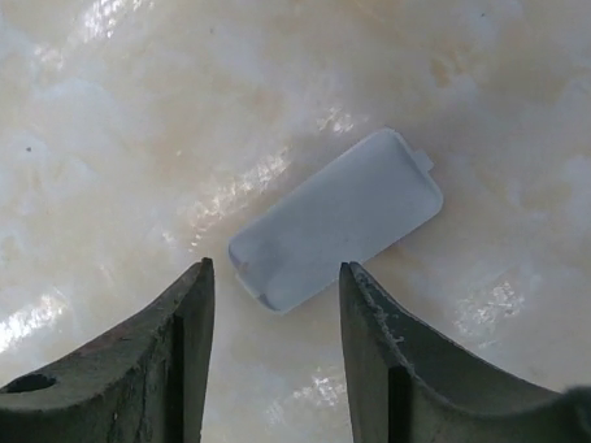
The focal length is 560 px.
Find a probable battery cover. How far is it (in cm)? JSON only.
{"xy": [339, 218], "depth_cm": 15.7}
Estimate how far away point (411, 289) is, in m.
0.16
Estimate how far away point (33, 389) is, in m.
0.07
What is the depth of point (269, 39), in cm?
15.3
